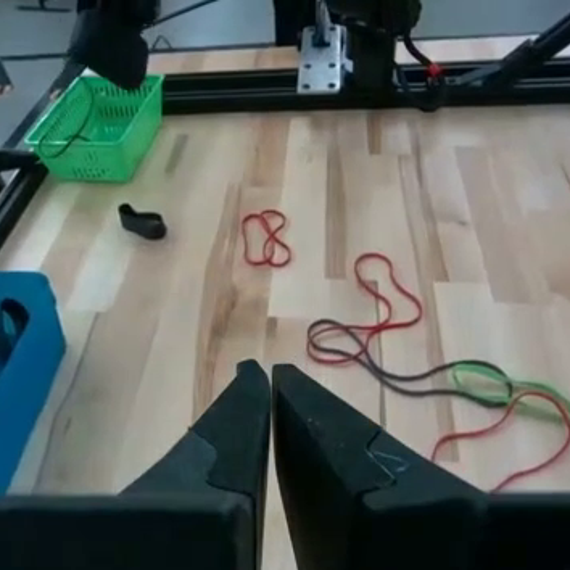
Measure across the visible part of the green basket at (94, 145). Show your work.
Actual size ≈ 13.5 cm
Opposite edges: (33, 128), (156, 128)
Size in the image = 156 − 33 = 123 px
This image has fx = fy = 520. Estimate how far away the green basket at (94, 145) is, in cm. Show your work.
Distance from the camera = focal length × actual size ÷ size in the image = 520 × 13.5 ÷ 123 = 57.1 cm
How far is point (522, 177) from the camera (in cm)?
49.5
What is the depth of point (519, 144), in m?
0.532
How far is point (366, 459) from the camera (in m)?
0.065
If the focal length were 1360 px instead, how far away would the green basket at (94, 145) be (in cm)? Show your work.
Distance from the camera = focal length × actual size ÷ size in the image = 1360 × 13.5 ÷ 123 = 149.3 cm
